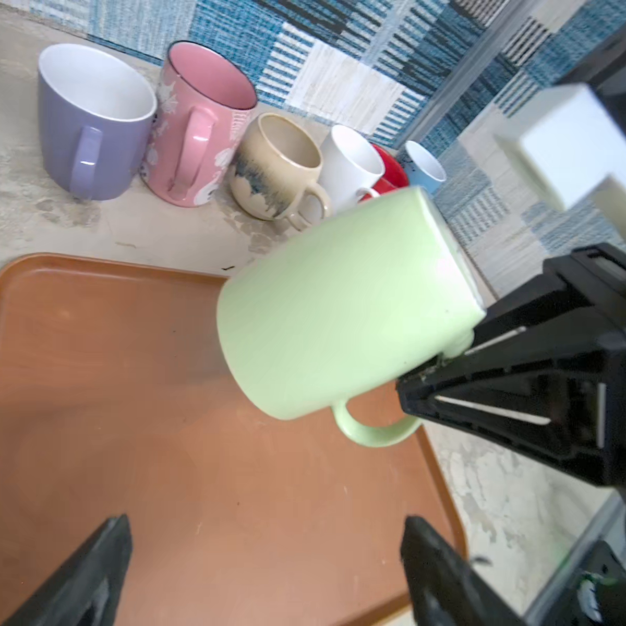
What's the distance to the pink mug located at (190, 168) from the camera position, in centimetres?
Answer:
28.7 cm
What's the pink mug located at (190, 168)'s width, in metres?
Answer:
0.075 m
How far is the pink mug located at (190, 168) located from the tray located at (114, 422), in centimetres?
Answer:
19.0 cm
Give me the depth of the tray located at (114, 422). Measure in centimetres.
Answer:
23.7 cm
